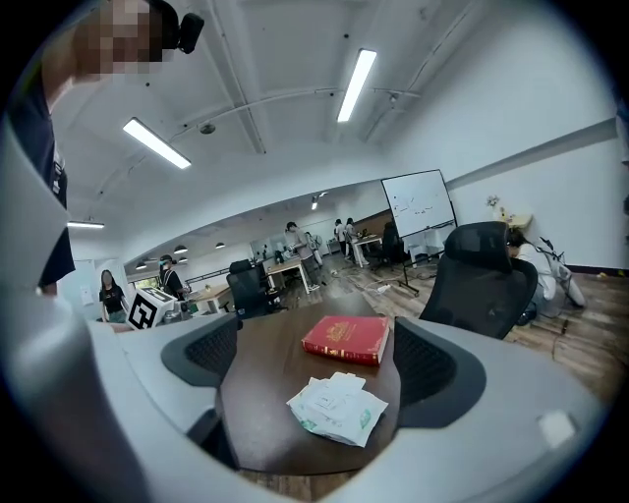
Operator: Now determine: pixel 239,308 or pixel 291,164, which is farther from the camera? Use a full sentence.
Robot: Between pixel 239,308 and pixel 291,164, the one lying at greater depth is pixel 291,164.
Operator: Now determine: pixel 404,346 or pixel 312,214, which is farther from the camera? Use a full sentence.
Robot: Between pixel 404,346 and pixel 312,214, the one lying at greater depth is pixel 312,214.
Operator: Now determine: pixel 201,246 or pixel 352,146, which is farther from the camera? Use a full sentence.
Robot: Between pixel 201,246 and pixel 352,146, the one lying at greater depth is pixel 201,246.
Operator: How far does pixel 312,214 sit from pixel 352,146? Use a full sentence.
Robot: A straight line from pixel 352,146 to pixel 312,214 would be 2.38 metres long.
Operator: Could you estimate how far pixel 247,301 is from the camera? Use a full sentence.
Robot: The camera depth at pixel 247,301 is 2.08 metres.
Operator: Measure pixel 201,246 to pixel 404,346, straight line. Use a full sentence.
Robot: As the crow flies, pixel 201,246 to pixel 404,346 is 5.62 metres.
